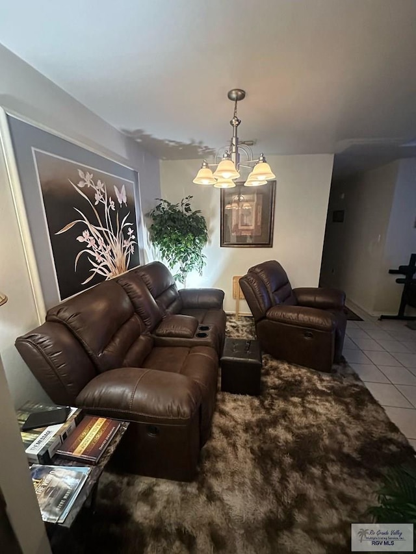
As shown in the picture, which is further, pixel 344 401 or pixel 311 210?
pixel 311 210

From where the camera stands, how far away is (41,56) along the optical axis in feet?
4.02

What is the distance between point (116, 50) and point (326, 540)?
2633 millimetres

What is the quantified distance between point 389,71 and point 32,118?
2.07 metres

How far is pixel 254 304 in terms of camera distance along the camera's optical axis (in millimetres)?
2494

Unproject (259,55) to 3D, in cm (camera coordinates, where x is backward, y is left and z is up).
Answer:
(-121, -27, 116)

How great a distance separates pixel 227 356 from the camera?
1.95m

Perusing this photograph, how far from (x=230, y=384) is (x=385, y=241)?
3.18m

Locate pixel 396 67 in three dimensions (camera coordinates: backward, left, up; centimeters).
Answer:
(-129, -105, 117)

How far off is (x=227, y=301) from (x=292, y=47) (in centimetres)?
301

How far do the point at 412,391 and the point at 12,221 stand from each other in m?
3.27

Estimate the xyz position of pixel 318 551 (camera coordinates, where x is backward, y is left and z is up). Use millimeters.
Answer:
(-1078, -515, -1284)

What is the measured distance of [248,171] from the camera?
3197 millimetres

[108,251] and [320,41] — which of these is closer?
[320,41]

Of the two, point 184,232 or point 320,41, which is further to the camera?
point 184,232

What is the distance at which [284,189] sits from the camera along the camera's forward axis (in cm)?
320

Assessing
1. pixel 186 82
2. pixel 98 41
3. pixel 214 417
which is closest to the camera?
pixel 98 41

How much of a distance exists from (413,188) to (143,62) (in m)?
3.75

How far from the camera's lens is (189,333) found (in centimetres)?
201

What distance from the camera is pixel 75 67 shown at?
4.27 ft

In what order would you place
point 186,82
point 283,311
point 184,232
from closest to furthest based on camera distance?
point 186,82 → point 283,311 → point 184,232

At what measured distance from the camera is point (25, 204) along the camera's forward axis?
1310mm

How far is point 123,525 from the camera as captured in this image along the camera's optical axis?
1172 millimetres
